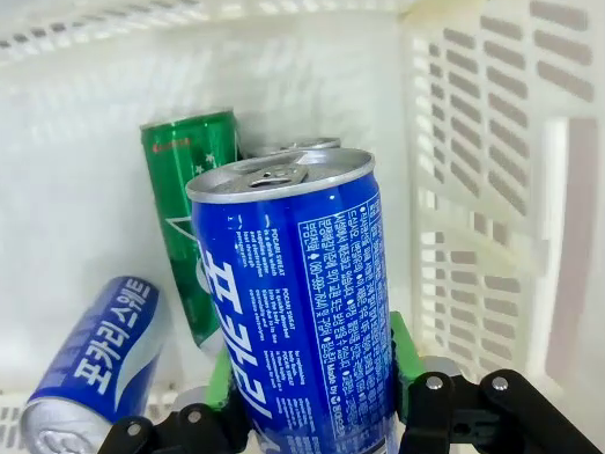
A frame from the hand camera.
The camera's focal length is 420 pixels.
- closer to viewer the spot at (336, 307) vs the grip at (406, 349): the spot at (336, 307)
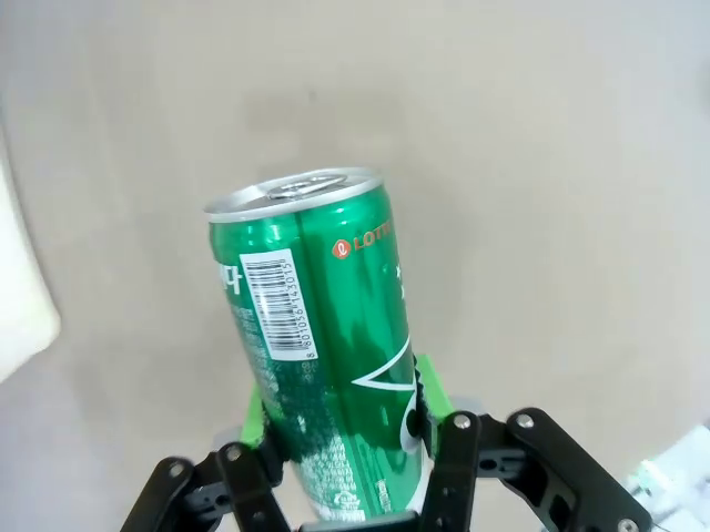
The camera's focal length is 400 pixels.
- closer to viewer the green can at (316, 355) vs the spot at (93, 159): the green can at (316, 355)
